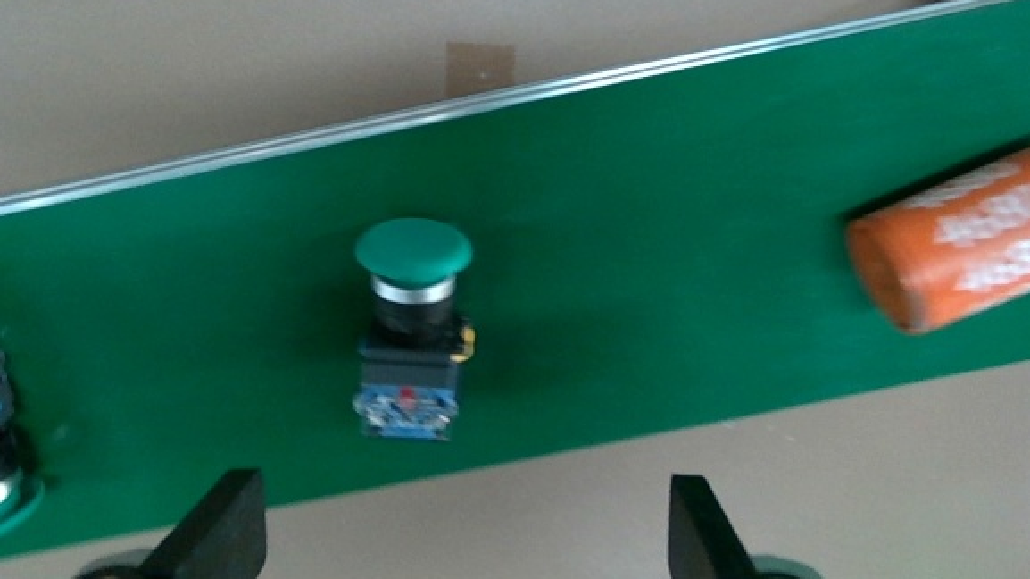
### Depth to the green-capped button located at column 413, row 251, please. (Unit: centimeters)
Approx. 23.9 cm.

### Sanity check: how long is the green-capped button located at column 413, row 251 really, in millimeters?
Approx. 40 mm.

